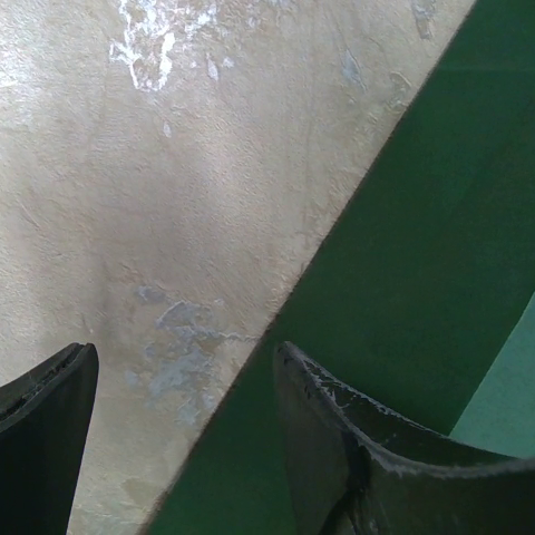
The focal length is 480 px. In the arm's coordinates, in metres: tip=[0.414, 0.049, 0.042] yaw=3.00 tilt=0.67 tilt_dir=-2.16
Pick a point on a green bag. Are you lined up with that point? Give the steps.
Green bag: pixel (509, 223)
Spot straight below the gripper: (160, 318)
Offset right in the picture ≈ 0.081 m
Offset up in the picture ≈ 0.041 m
Picture right, in the arm's axes = (cos(yaw), sin(yaw)) = (cos(3.00), sin(3.00)) = (-0.990, 0.141)
Picture up, in the arm's axes = (-sin(yaw), cos(yaw)) = (-0.141, -0.990)
Move = offset right × picture right + offset up × picture up = 0.081 × (-0.990, 0.141) + 0.041 × (-0.141, -0.990) = (-0.086, -0.029) m
New position = tip + move = (0.414, 0.049) + (-0.086, -0.029) = (0.328, 0.020) m
Length of the move = √((-0.086)² + (-0.029)²) = 0.091 m
Lined up (within 0.02 m)? 0.091 ≥ 0.02, so no
